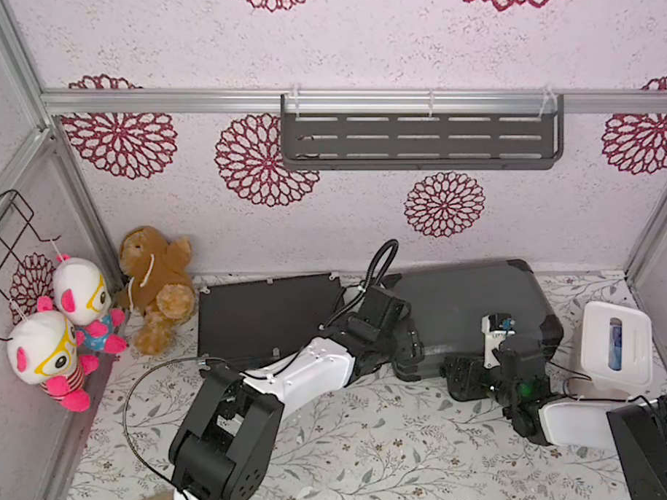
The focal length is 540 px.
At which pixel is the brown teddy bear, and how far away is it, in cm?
(157, 268), 111.8 cm
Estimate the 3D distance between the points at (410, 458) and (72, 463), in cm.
60.4
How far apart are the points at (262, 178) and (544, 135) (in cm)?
53.6
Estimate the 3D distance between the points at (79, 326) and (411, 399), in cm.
61.4
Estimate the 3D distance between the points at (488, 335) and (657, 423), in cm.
36.8
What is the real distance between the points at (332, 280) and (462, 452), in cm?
44.4
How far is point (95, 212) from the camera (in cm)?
112.2
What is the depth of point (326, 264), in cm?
127.3
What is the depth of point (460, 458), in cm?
95.8
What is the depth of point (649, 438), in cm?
52.9
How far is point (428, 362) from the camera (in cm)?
99.9
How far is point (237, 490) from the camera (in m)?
0.56
